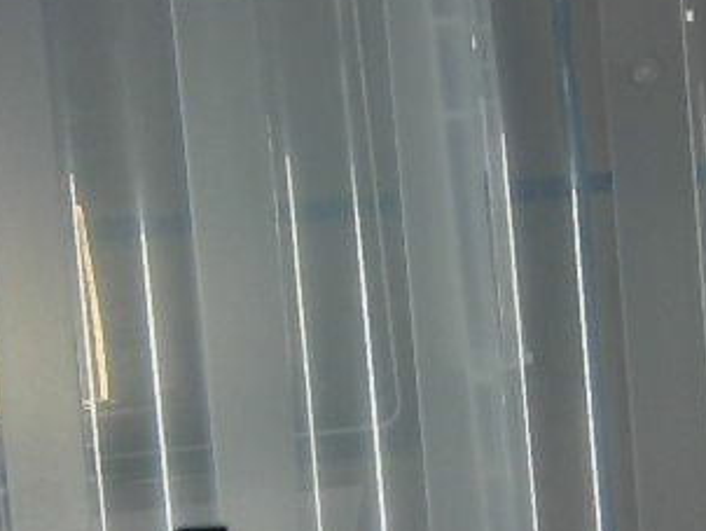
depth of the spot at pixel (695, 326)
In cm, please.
I'd estimate 49.7 cm.
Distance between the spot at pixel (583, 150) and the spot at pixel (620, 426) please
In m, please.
Best guess: 0.130 m.
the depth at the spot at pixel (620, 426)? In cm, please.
I'd say 50.7 cm.
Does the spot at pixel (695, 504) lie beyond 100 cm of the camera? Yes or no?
No.
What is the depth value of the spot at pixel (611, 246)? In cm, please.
Somewhere near 49.5 cm.
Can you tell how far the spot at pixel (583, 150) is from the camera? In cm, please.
About 48.9 cm from the camera.
